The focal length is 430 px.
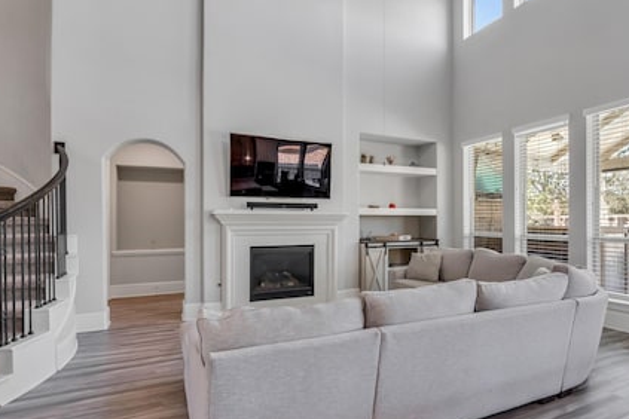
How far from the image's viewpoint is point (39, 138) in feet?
17.3

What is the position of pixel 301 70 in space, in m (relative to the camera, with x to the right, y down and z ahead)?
(-0.15, -1.93, 6.07)

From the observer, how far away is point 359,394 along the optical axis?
2.04m

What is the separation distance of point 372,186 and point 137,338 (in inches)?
160

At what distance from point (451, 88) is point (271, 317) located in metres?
6.30

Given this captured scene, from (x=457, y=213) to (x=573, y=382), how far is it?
4.35 m

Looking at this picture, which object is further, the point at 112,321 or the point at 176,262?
the point at 176,262

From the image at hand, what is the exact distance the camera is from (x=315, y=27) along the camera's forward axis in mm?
6197

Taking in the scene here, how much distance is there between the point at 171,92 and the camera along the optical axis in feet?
18.0

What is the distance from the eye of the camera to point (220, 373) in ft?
5.78

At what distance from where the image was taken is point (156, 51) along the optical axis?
545cm

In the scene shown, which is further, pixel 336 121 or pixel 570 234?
pixel 336 121

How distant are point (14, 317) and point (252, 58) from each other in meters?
3.98

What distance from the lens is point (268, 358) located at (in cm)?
185

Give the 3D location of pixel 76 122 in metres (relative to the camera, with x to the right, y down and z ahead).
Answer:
(-2.59, -0.95, 5.09)

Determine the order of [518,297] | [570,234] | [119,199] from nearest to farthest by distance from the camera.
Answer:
[518,297]
[570,234]
[119,199]

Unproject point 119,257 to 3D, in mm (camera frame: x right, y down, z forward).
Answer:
(-2887, 739, 6808)

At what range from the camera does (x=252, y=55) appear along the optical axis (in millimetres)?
5819

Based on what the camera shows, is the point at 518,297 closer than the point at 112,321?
Yes

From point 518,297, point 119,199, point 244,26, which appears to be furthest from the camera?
point 119,199

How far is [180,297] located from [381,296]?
5160mm

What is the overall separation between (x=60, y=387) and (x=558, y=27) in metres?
6.35

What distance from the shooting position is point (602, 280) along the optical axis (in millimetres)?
4616
